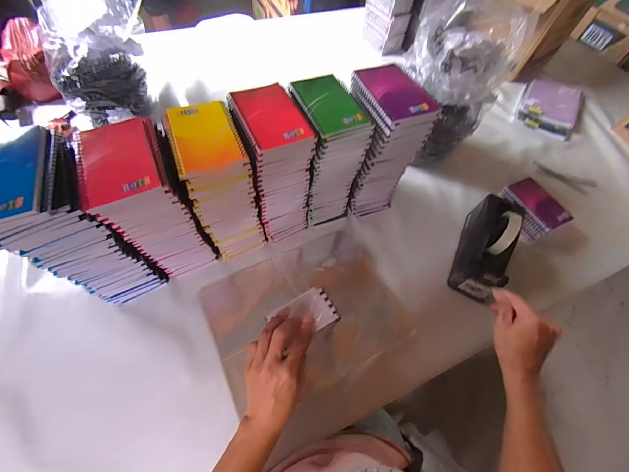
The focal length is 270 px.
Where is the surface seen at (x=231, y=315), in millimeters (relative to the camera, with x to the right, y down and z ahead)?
(-154, 148, 507)

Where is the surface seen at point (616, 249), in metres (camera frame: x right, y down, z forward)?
(0.672, 0.030, 0.607)

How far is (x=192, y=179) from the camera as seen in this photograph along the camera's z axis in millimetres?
351

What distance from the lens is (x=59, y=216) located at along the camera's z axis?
11.76 inches

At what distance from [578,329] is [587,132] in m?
1.006

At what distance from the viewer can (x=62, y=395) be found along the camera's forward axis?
0.445 metres

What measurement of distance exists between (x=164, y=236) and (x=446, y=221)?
1.879 ft

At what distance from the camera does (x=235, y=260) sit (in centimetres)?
55.5

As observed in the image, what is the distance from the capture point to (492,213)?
0.546 m

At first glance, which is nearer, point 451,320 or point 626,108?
point 451,320

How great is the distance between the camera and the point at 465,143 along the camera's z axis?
78.8cm

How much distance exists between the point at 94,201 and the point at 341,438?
482 mm

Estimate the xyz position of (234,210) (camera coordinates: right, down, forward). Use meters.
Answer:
(-0.128, -0.040, 0.436)

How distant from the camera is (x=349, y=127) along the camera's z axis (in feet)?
1.332

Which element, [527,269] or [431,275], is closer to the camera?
[431,275]

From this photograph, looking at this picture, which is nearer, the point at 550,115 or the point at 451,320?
the point at 451,320

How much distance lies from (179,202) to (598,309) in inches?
74.10

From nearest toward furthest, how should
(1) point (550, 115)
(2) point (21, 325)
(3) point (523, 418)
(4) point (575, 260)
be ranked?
(3) point (523, 418) < (2) point (21, 325) < (4) point (575, 260) < (1) point (550, 115)

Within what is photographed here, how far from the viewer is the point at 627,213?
668 millimetres

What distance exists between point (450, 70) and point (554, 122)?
55.8cm

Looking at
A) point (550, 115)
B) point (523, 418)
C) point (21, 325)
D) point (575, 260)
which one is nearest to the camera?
point (523, 418)

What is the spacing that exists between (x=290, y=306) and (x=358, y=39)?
41.12 inches

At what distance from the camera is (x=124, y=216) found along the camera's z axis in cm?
33.9
